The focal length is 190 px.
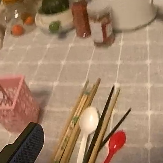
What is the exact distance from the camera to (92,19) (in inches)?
17.42

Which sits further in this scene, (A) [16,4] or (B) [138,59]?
(A) [16,4]

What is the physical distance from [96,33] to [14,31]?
13.03 inches

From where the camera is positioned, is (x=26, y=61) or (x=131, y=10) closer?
(x=131, y=10)

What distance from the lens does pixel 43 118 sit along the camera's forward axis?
15.50 inches

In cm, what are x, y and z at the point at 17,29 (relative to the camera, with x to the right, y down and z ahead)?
(-23.3, -17.6, 62.6)

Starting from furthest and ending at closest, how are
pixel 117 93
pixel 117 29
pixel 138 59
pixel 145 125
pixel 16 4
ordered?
pixel 16 4 > pixel 117 29 > pixel 138 59 > pixel 117 93 > pixel 145 125

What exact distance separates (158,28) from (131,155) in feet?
1.23

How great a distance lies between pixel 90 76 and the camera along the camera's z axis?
443mm

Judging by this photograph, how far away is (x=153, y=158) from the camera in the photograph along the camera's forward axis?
282 mm

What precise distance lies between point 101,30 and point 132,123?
240mm

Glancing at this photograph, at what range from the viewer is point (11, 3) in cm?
56.1

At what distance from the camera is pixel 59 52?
0.53 metres

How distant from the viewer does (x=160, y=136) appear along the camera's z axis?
304 millimetres

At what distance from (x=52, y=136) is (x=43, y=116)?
0.06 m

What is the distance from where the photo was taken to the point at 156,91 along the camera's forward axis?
36.9cm

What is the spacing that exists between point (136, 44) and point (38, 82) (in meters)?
0.27

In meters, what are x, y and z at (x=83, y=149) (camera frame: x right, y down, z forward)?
(0.000, 0.122, 0.326)

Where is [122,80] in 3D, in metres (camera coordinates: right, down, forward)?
(0.091, -0.001, 0.413)

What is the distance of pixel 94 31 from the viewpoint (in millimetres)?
465

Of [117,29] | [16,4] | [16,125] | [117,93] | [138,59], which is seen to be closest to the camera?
[16,125]

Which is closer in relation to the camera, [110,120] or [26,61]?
[110,120]

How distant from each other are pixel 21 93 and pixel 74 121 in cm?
11.4
